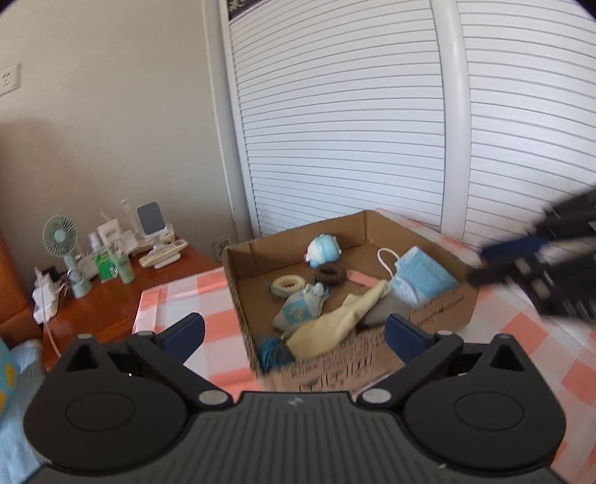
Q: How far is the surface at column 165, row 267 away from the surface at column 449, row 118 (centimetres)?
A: About 69.5cm
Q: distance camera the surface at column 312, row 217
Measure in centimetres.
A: About 84.8cm
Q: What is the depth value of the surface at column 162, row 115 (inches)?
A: About 30.1in
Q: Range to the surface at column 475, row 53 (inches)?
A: About 11.9in
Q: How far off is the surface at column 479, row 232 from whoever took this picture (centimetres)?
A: About 44.9cm
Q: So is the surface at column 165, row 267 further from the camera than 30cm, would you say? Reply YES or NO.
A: YES
